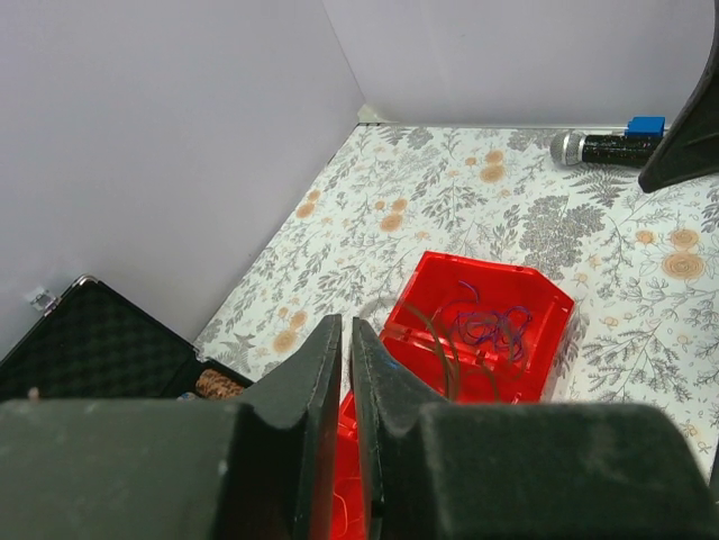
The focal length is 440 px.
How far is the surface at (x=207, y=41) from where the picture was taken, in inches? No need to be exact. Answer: 27 in
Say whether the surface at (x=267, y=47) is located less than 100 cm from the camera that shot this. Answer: Yes
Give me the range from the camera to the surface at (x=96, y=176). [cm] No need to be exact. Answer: 59 cm
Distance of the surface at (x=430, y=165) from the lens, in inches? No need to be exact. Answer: 31 in
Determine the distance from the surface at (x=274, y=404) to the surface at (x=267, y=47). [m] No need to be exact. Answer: 0.82 m
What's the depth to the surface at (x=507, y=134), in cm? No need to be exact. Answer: 76 cm
